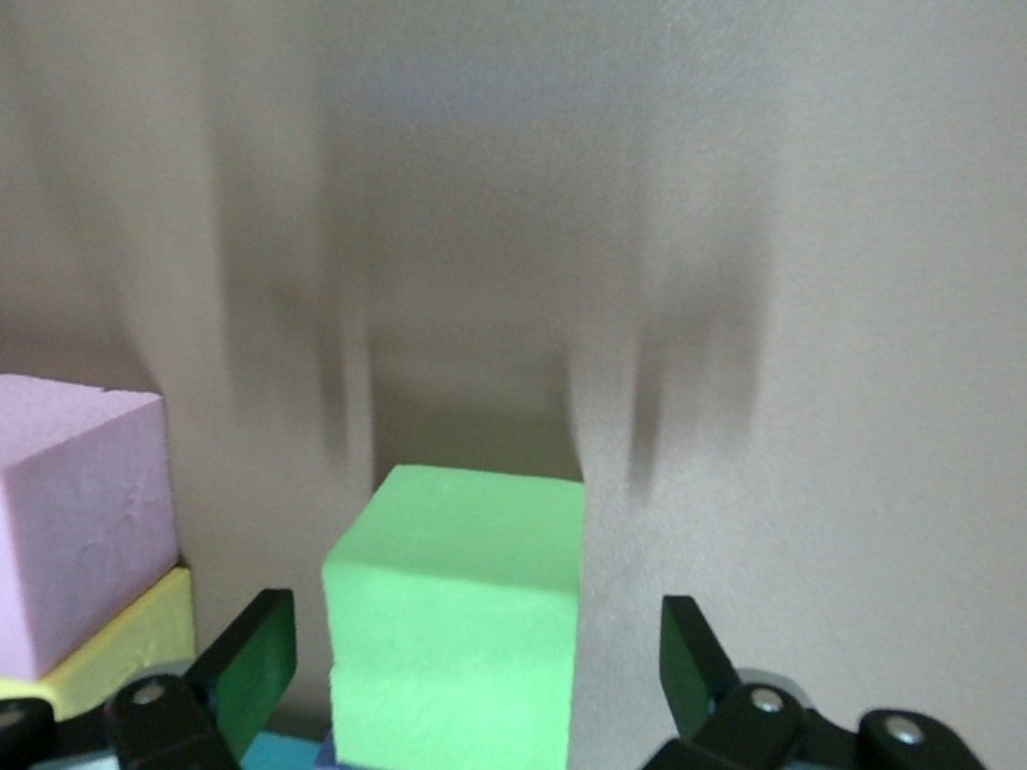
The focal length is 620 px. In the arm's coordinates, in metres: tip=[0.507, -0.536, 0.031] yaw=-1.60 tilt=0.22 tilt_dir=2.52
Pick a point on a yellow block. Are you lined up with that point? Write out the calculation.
Yellow block: at (113, 644)
Spot straight below the gripper: (479, 626)
Offset right in the image ≈ -0.115 m
Offset up in the image ≈ -0.017 m
Image right, in the arm's axes = (cos(yaw), sin(yaw)) = (cos(-1.60), sin(-1.60)) = (-0.029, -1.000)
Image up, in the arm's axes = (-sin(yaw), cos(yaw)) = (1.000, -0.029)
Move = offset right · image right + offset up · image up = -0.115 · (-0.029, -1.000) + (-0.017) · (1.000, -0.029) = (-0.014, 0.115) m
New position = tip + move = (0.507, -0.536) + (-0.014, 0.115) = (0.493, -0.421) m
Length of the move = √((-0.014)² + 0.115²) = 0.116 m
Lined up (within 0.02 m)? 0.116 ≥ 0.02, so no
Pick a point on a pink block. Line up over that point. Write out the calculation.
Pink block: at (81, 514)
Spot straight below the gripper: (479, 626)
Offset right in the image ≈ -0.115 m
Offset up in the image ≈ 0.027 m
Image right, in the arm's axes = (cos(yaw), sin(yaw)) = (cos(-1.60), sin(-1.60)) = (-0.029, -1.000)
Image up, in the arm's axes = (-sin(yaw), cos(yaw)) = (1.000, -0.029)
Move = offset right · image right + offset up · image up = -0.115 · (-0.029, -1.000) + 0.027 · (1.000, -0.029) = (0.030, 0.114) m
New position = tip + move = (0.507, -0.536) + (0.030, 0.114) = (0.537, -0.422) m
Length of the move = √(0.030² + 0.114²) = 0.118 m
Lined up before moving (within 0.02 m)? 0.118 ≥ 0.02, so no
